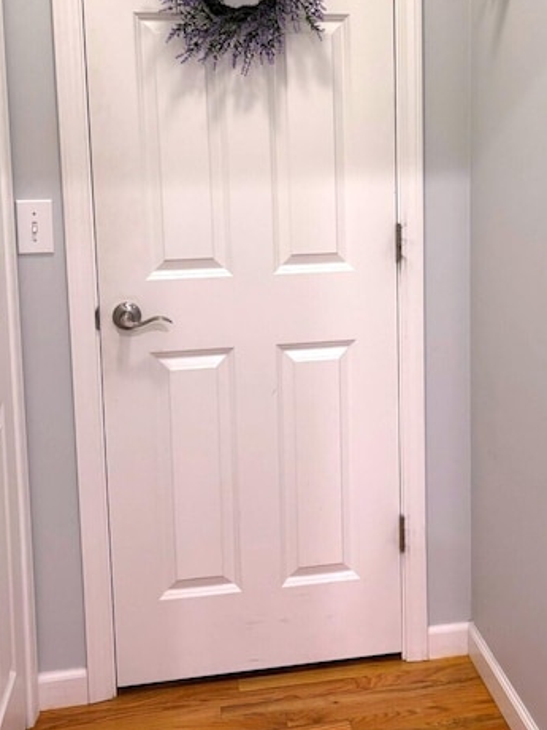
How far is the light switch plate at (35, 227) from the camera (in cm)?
210.4
